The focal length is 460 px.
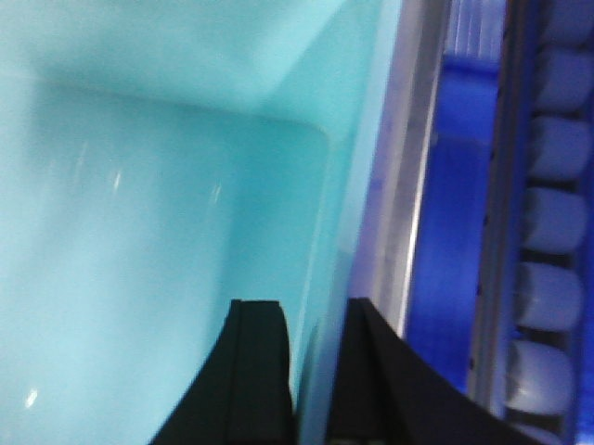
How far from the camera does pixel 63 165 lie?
0.207 m

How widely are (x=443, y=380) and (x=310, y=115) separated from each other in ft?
0.549

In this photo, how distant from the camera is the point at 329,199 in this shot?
0.221 meters

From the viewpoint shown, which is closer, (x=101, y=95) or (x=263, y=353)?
(x=263, y=353)

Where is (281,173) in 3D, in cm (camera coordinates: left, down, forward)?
(0.7, -1.6, 22.0)

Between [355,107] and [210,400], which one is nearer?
[210,400]

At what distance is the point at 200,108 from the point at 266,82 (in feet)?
0.115

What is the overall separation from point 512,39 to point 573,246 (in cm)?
11.9

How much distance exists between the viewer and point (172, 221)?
20.3cm

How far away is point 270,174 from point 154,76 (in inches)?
2.95

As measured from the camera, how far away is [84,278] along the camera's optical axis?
19.8 cm

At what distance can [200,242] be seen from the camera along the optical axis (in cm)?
20.3

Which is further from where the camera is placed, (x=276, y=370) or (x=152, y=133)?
(x=152, y=133)

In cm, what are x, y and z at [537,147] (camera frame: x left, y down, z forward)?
(-11.6, -2.9, 22.3)

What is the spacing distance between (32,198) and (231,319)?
0.141 m

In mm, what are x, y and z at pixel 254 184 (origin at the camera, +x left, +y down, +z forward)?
(20, -10, 215)

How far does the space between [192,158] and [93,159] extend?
4.4cm

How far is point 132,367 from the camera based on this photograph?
0.196 metres

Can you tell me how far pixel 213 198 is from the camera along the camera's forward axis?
0.684 ft

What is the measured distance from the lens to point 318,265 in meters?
0.211

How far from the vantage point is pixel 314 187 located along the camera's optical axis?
22.4 cm
